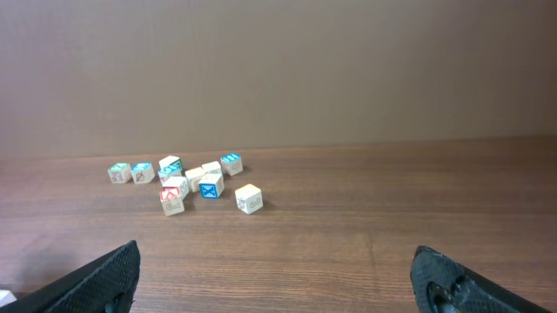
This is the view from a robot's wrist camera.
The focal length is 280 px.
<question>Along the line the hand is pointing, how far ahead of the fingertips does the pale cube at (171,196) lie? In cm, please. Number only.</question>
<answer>29.8</answer>
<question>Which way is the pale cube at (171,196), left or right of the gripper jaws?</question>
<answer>left</answer>
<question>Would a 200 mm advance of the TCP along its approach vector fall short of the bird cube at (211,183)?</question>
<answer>Yes</answer>
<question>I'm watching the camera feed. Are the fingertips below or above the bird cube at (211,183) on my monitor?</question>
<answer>Below</answer>
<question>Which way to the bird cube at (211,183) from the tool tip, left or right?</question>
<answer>left</answer>
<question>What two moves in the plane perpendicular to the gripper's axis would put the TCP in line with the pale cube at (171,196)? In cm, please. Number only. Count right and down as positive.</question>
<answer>-16.5, 16.9</answer>
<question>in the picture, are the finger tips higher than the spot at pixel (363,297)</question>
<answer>Yes</answer>
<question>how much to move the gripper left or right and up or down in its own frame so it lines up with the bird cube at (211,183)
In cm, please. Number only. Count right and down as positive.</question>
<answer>-10.7, 16.4</answer>
